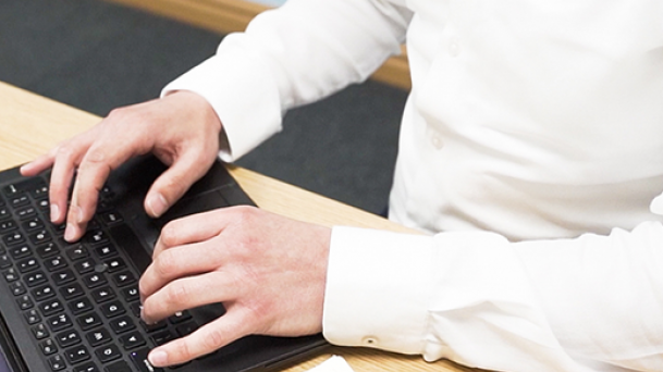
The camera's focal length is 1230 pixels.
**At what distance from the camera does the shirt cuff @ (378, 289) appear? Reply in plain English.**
Roughly 98.4 cm.

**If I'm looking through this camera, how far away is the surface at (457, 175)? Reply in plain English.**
115.2 cm from the camera.

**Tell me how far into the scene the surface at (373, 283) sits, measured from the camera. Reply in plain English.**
It's about 98.4 cm away.

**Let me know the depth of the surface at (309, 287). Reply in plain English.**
About 98.7 cm from the camera.

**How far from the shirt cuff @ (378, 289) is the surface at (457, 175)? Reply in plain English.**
21.5 cm or so.

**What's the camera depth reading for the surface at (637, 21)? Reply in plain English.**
99.9 cm.

